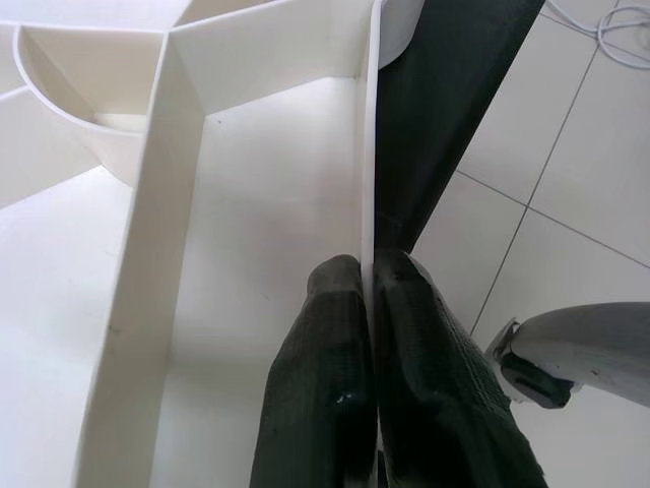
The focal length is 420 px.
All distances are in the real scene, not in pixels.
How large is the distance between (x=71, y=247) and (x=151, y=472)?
3.49 inches

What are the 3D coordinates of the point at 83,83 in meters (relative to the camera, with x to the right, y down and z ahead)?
(-0.099, -0.064, 0.169)

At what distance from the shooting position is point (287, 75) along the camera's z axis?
0.171 meters

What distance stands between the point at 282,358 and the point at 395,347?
18mm

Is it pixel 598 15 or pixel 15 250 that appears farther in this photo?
pixel 598 15

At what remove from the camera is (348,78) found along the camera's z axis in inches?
6.78

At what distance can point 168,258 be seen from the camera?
0.138 metres

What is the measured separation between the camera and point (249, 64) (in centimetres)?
16.4

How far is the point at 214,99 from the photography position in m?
0.169

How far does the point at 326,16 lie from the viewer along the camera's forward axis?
5.89 inches

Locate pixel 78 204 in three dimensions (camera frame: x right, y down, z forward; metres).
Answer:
(-0.099, -0.015, 0.166)

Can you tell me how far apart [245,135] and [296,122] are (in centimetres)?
2.1

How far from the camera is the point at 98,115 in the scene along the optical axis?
0.171 metres

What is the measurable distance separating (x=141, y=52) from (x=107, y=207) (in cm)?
6.1

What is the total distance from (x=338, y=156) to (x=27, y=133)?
115 mm

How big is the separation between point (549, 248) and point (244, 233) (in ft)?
2.917

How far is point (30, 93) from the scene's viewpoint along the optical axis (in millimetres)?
150

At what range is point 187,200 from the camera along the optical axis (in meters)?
0.155

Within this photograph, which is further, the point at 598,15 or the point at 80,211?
the point at 598,15

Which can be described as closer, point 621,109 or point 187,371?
point 187,371

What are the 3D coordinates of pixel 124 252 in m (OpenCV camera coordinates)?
(-0.059, 0.003, 0.121)
